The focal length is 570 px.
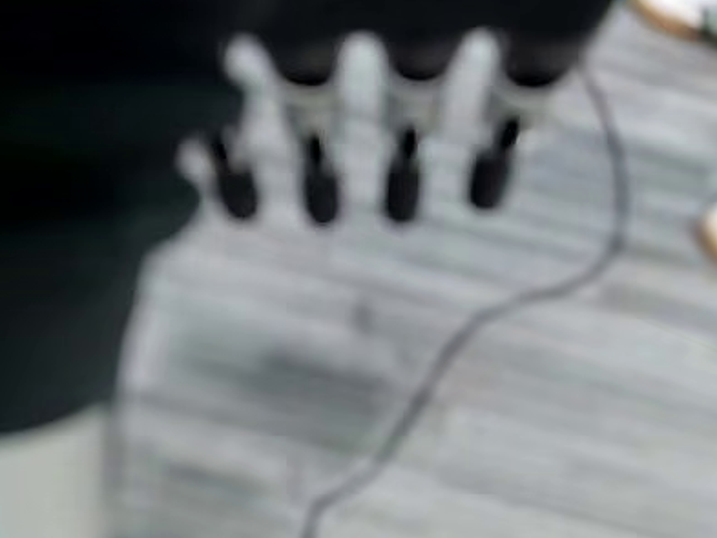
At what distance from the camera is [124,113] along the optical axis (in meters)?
0.13

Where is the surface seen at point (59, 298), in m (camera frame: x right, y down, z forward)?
(-0.072, 0.007, 0.141)

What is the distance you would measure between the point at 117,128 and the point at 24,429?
94mm

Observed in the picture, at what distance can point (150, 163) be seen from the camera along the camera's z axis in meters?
0.13

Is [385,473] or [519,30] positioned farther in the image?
[385,473]

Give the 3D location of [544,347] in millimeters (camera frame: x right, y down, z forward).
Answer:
(206, 87, 626)

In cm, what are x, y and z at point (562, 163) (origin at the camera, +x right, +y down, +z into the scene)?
(26.4, -13.5, 75.0)

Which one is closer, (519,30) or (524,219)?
(519,30)

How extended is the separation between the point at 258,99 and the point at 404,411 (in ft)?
1.44

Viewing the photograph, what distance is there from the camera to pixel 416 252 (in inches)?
26.45

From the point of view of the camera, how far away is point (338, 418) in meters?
0.57

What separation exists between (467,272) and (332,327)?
0.17 m

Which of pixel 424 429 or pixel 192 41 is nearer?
pixel 192 41

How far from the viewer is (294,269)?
652 mm

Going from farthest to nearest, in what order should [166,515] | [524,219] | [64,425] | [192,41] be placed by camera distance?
[524,219], [166,515], [64,425], [192,41]

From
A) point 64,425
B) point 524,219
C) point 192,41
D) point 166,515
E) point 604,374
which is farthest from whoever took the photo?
point 524,219

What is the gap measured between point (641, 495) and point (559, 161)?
41.4 cm

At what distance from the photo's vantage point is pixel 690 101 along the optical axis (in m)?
0.82

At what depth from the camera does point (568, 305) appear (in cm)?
65.3

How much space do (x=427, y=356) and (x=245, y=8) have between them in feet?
1.70

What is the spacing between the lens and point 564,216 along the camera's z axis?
71.1 cm

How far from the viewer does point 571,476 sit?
560 millimetres

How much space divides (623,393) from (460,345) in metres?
0.18
